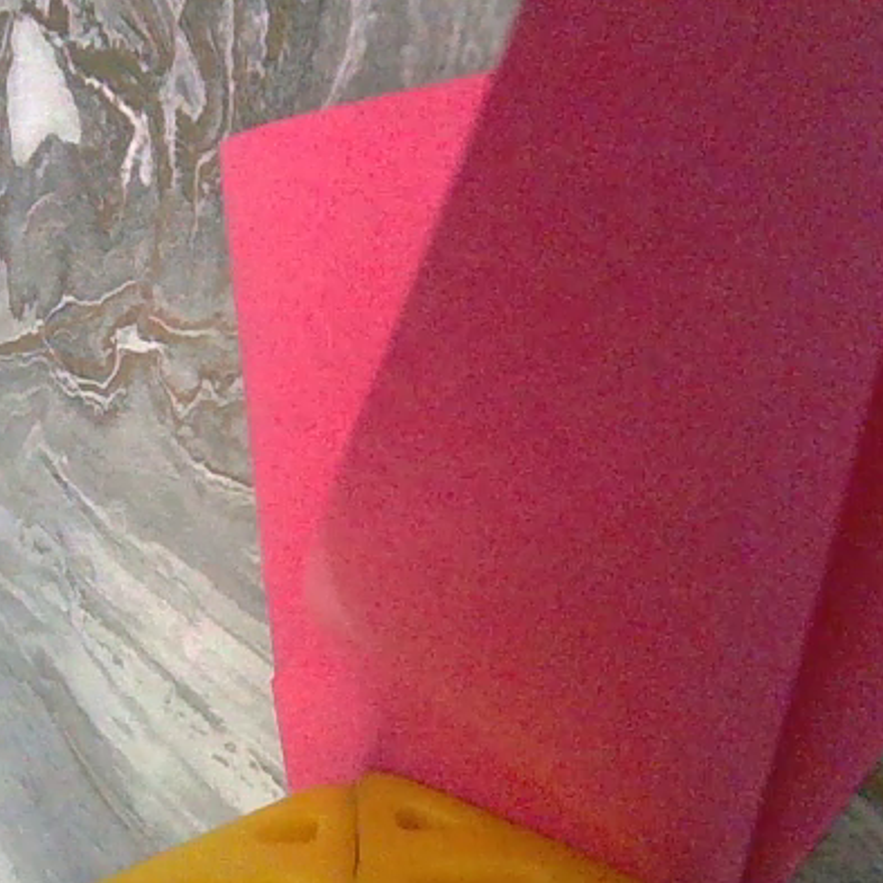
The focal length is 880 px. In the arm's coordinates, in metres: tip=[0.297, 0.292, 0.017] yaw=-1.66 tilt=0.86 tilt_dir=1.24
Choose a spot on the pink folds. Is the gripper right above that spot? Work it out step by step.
Pink folds: at (684, 403)
Spot straight below the gripper: (363, 822)
Offset right in the image ≈ 0.033 m
Offset up in the image ≈ 0.049 m
Image right, in the arm's axes = (cos(yaw), sin(yaw)) = (cos(-1.66), sin(-1.66)) = (-0.089, -0.996)
Image up, in the arm's axes = (-sin(yaw), cos(yaw)) = (0.996, -0.089)
Move = offset right × image right + offset up × image up = 0.033 × (-0.089, -0.996) + 0.049 × (0.996, -0.089) = (0.046, -0.037) m
Goal = tip + move = (0.297, 0.292) + (0.046, -0.037) = (0.343, 0.255) m
Length of the move = √(0.046² + (-0.037)²) = 0.059 m
Lined up (within 0.02 m)? 0.059 ≥ 0.02, so no
